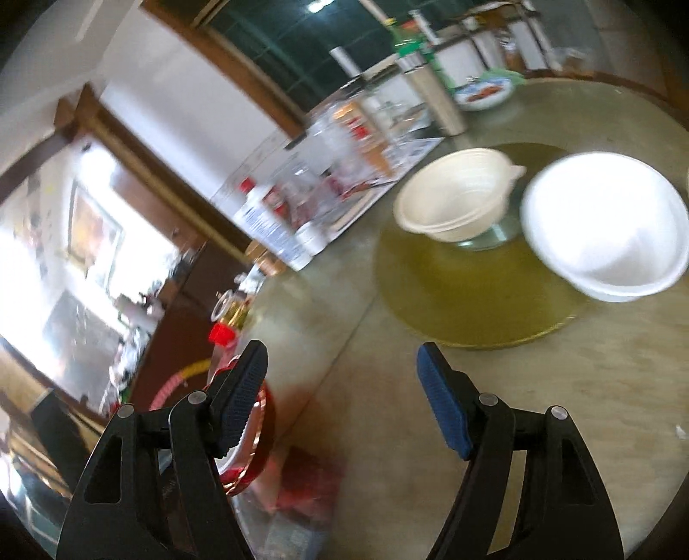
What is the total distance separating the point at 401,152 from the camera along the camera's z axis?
18.60 inches

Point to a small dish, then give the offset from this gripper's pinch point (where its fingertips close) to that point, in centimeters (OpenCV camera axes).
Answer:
[485, 93], offset (33.2, -47.4, 30.3)

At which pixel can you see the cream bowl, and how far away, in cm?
(452, 203), 31.5 cm

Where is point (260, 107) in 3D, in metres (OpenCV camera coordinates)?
(-0.500, -1.078, 1.327)

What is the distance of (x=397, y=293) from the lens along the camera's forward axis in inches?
12.04

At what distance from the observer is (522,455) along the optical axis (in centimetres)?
13.3

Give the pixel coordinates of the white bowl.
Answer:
(603,224)

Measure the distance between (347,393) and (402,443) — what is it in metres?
0.096

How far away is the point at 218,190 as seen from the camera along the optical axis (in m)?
1.781

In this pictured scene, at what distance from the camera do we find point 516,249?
0.225 m

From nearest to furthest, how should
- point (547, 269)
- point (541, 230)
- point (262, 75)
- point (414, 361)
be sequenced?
point (541, 230) < point (547, 269) < point (414, 361) < point (262, 75)

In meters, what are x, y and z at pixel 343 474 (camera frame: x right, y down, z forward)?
(0.002, 0.197, 0.219)

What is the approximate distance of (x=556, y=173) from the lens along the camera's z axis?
159mm

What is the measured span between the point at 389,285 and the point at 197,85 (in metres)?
1.876

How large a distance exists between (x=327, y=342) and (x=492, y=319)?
225 millimetres

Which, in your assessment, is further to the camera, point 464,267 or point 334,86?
point 334,86

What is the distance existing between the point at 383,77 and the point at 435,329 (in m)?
1.544

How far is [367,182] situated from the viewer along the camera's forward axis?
1.708 ft

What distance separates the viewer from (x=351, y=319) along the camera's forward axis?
359mm

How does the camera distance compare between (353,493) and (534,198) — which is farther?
(353,493)

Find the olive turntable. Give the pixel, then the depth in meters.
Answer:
(452, 293), 0.254 meters
